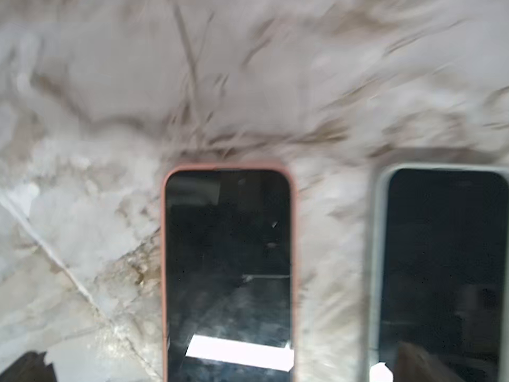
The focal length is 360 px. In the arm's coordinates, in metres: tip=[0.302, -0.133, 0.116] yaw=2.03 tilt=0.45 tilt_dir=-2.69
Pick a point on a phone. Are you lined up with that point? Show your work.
Phone: at (227, 207)
Going straight down, the gripper lands at: (223, 261)
Offset right in the picture: about 0.003 m
Offset up in the picture: about 0.027 m
Picture right, in the arm's axes = (cos(yaw), sin(yaw)) = (cos(2.03), sin(2.03)) = (-0.443, 0.896)
Picture up, in the arm's axes = (-sin(yaw), cos(yaw)) = (-0.896, -0.443)
Move = offset right * picture right + offset up * picture up = 0.003 * (-0.443, 0.896) + 0.027 * (-0.896, -0.443) = (-0.026, -0.009) m
New position = tip + move = (0.302, -0.133) + (-0.026, -0.009) = (0.276, -0.142) m
Length of the move = sqrt((-0.026)^2 + (-0.009)^2) = 0.028 m
Lined up (within 0.02 m)? 0.028 >= 0.02, so no
